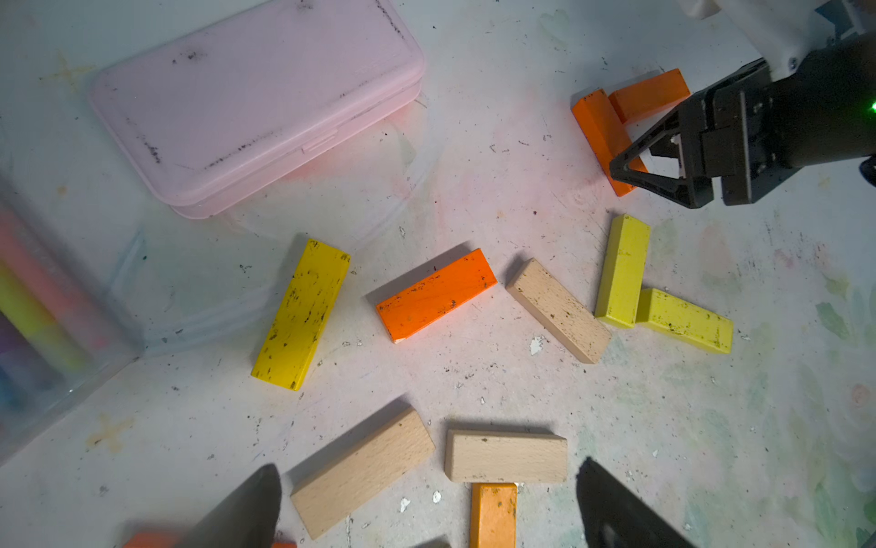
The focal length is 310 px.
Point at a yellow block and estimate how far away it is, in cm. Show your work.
Position in the image: (287, 352)
Endpoints: (280, 306), (325, 325)
Apparent span = √((325 − 280)² + (325 − 306)²) = 49 px
Physical span ≈ 3.0 cm
Distance from the camera = focal length × physical span / apparent span = 310 × 3.0 / 49 = 19.0 cm
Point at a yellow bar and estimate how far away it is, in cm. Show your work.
Position in the image: (631, 233)
Endpoints: (613, 325), (633, 218)
Apparent span = √((633 − 613)² + (325 − 218)²) = 109 px
Physical span ≈ 9.1 cm
Distance from the camera = focal length × physical span / apparent span = 310 × 9.1 / 109 = 25.9 cm
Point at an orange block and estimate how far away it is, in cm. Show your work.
Position in the image: (409, 311)
Endpoints: (384, 325), (489, 266)
Apparent span = √((489 − 384)² + (325 − 266)²) = 120 px
Physical span ≈ 8.6 cm
Distance from the camera = focal length × physical span / apparent span = 310 × 8.6 / 120 = 22.2 cm
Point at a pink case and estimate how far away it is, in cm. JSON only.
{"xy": [217, 111], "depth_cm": 18.6}
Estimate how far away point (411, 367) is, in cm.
22.2
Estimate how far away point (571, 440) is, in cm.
24.3
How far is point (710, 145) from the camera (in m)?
0.184
